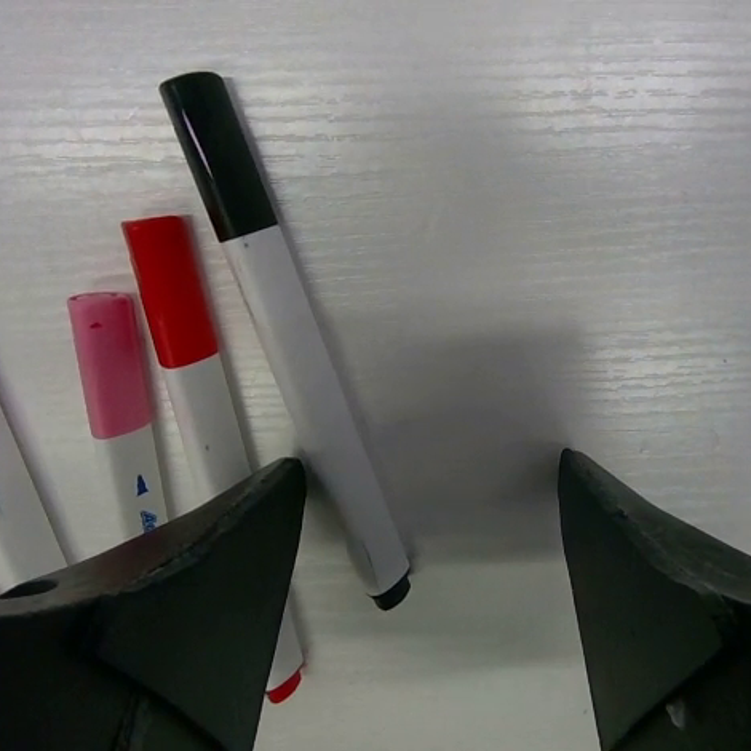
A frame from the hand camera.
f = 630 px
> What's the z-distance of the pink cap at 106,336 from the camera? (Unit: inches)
about 5.3in
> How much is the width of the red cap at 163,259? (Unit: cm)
about 1.3cm
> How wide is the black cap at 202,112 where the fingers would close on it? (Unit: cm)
about 1.2cm
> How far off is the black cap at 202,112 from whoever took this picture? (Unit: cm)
about 12.1cm
